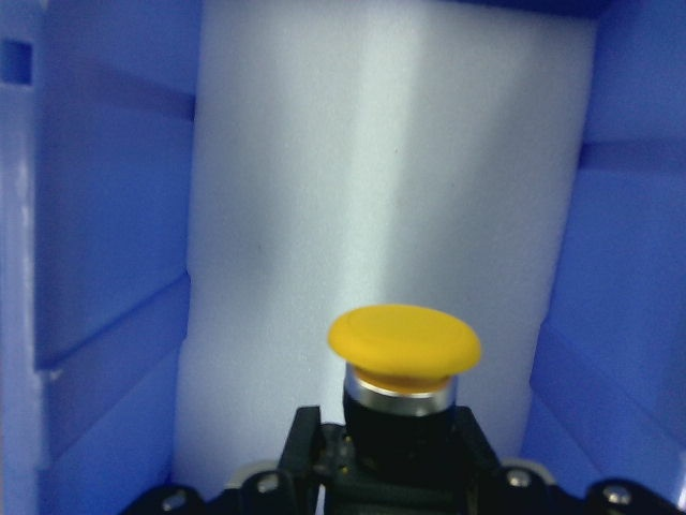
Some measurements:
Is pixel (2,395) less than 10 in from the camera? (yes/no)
yes

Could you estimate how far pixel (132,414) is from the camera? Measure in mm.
196 mm

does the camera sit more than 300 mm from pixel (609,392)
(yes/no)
no

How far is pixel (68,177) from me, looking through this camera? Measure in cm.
13.5 cm

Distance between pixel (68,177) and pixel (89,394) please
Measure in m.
0.070 m

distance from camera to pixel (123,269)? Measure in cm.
17.3 cm

